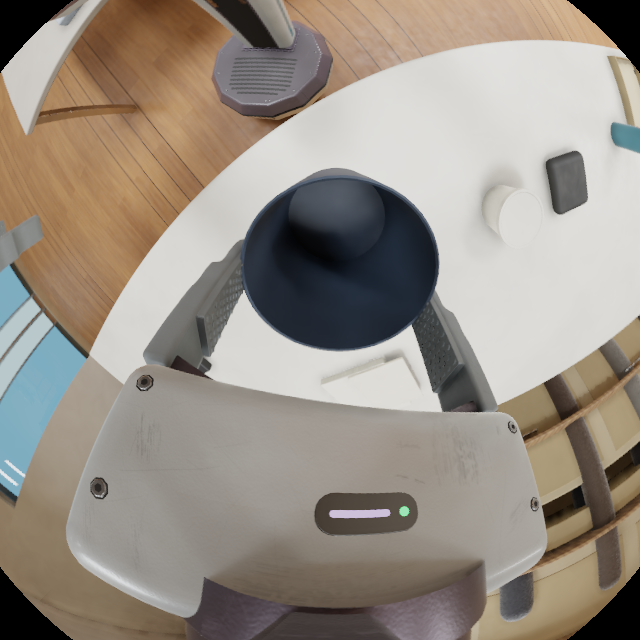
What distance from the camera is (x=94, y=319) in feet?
6.328

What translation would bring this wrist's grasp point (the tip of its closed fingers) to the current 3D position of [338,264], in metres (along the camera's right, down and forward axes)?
(0.008, -0.023, 0.081)

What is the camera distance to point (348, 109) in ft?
0.932

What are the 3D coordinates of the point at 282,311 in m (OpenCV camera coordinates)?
(-0.023, -0.005, 0.151)

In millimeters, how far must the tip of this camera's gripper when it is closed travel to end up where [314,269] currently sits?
69

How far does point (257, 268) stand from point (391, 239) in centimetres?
11.0

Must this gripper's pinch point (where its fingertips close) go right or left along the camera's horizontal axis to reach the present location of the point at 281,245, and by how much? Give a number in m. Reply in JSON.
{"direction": "left", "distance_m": 0.039}

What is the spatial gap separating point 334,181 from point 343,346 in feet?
0.445

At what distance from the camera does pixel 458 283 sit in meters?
0.476

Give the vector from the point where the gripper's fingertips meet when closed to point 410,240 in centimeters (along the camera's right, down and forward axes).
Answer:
(4.8, -2.2, -0.2)

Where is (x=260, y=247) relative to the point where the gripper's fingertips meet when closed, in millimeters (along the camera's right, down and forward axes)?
(-44, -14, -7)

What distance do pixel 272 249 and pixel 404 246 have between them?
9.1cm

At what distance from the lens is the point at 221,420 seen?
0.040 m

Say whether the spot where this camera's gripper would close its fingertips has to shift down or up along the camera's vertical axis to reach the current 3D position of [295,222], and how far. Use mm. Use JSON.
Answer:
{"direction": "up", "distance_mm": 59}

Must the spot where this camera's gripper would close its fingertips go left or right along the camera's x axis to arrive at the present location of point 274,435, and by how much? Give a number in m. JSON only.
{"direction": "left", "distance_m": 0.018}

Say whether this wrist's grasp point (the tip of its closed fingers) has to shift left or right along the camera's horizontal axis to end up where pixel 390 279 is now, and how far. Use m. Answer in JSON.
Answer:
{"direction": "right", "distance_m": 0.041}

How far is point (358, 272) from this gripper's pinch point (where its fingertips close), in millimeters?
67

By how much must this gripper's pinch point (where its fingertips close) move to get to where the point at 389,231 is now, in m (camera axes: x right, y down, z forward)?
(0.048, -0.045, 0.045)

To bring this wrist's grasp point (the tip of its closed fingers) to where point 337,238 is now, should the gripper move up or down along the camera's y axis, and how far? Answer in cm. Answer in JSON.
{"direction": "up", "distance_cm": 4.6}

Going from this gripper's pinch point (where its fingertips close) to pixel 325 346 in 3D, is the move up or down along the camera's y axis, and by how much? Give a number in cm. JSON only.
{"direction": "down", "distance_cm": 4.5}
